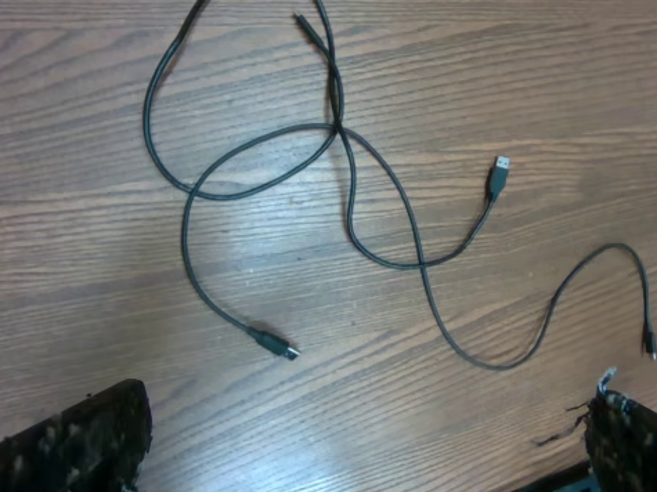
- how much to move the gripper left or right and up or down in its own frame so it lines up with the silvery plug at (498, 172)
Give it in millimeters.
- 125 mm to the right and 58 mm down.
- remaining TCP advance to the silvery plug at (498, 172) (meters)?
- 0.373 m.
